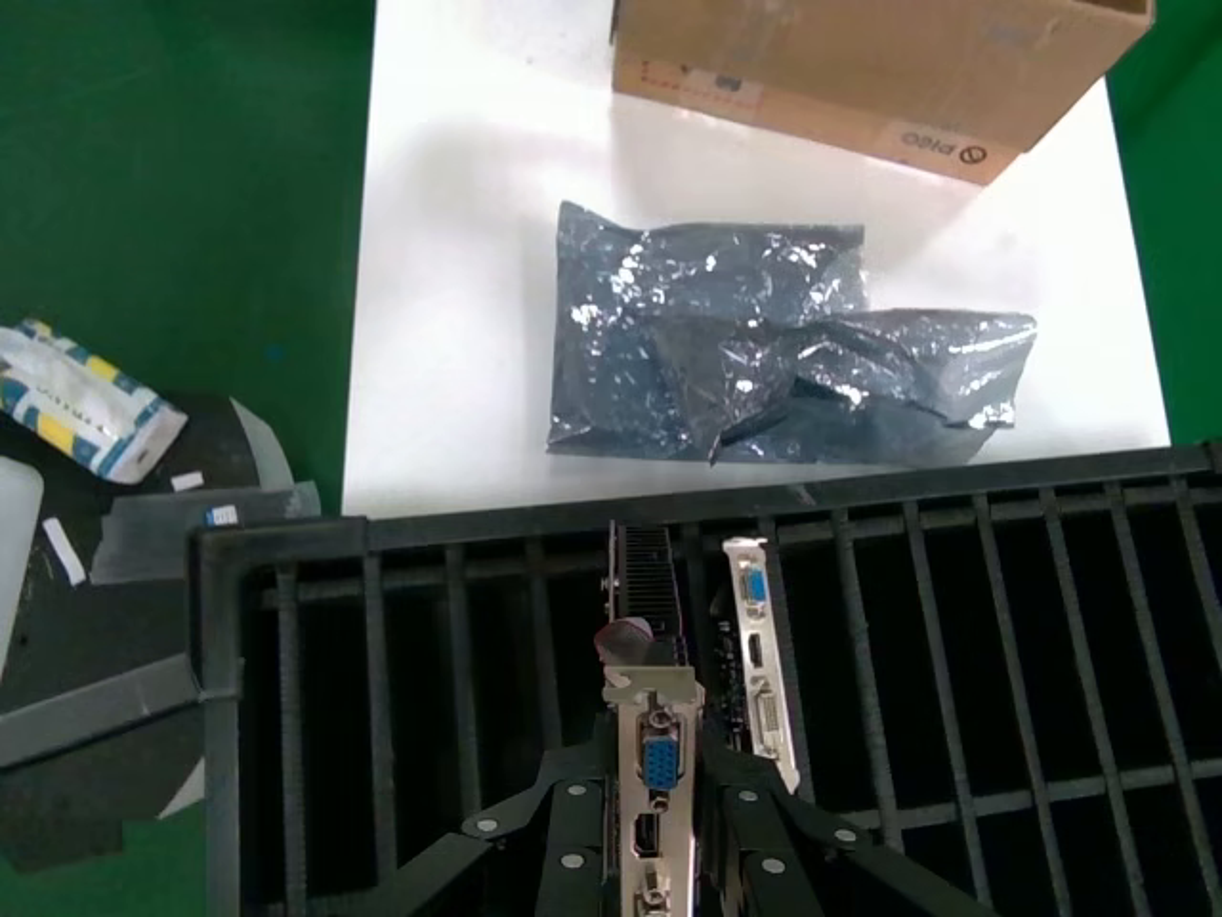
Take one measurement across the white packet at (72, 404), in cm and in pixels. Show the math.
Actual size ~ 10.9 cm
Edge pixels: (48, 442), (102, 361)
Apparent size = sqrt((102 - 48)**2 + (442 - 361)**2) = 97 px
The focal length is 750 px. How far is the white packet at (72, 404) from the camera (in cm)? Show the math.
Distance = focal length * actual size / apparent size = 750 * 10.9 / 97 = 84.3 cm
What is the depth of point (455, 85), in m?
0.56
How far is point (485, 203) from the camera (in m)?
0.54
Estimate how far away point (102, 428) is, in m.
0.84
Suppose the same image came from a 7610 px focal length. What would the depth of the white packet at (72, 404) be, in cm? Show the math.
Distance = focal length * actual size / apparent size = 7610 * 10.9 / 97 = 855.1 cm
